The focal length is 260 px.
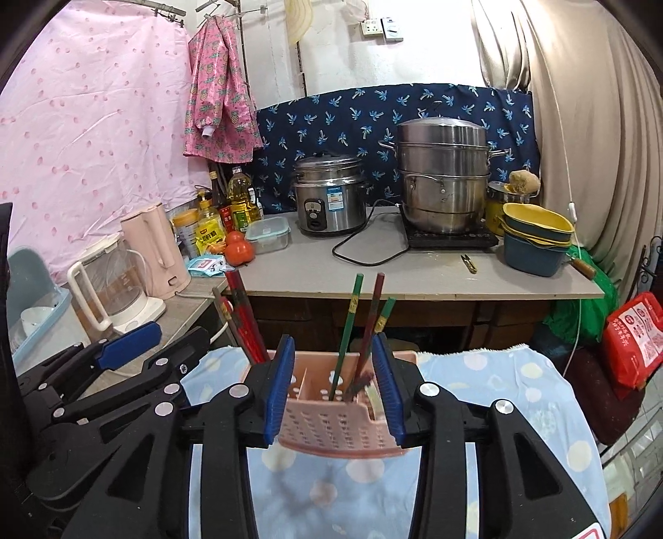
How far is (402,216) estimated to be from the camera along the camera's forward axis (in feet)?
2.726

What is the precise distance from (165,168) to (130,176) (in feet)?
0.640

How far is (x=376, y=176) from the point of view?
1014 millimetres

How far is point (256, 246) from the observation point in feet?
2.594

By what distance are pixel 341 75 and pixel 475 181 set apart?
773mm

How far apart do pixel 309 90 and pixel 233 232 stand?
738 millimetres

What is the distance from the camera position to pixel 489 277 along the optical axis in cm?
56.0

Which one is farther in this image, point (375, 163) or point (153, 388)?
point (375, 163)

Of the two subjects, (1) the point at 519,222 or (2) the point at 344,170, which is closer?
(1) the point at 519,222

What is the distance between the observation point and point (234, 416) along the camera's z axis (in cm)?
6.5

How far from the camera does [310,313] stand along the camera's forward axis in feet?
2.628

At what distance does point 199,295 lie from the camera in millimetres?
586

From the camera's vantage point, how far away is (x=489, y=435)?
5.7 cm

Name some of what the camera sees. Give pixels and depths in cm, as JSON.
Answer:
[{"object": "basket", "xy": [332, 423], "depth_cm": 24.0}, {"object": "green chopsticks", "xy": [350, 324], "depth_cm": 25.9}]

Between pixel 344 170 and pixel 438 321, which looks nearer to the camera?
pixel 438 321

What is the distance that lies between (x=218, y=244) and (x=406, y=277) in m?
0.617

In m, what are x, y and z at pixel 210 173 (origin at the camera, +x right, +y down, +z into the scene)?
(-0.496, -0.422, 0.888)

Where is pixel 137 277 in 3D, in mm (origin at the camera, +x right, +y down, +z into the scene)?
(-499, -3, 516)
